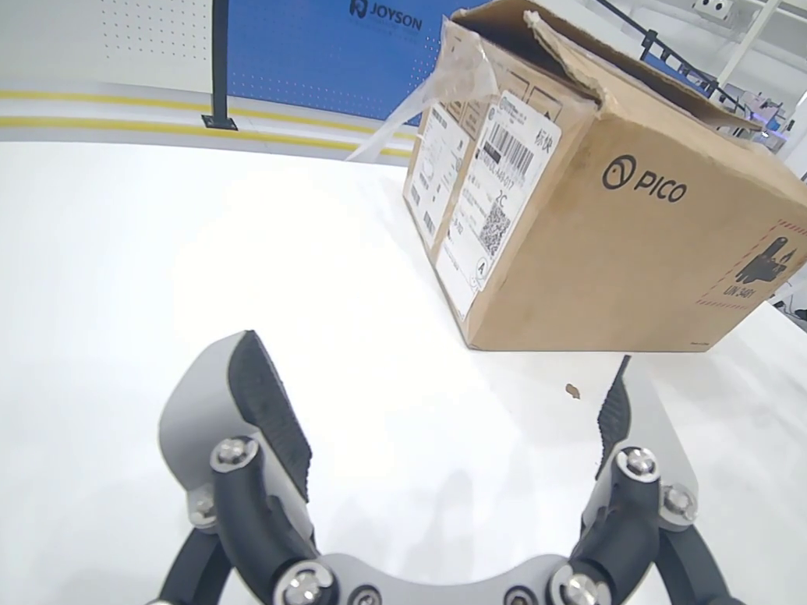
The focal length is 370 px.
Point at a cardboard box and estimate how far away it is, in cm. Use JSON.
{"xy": [585, 209], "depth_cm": 21.3}
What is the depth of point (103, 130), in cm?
135.2
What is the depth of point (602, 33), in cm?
249.0
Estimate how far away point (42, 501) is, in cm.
13.3
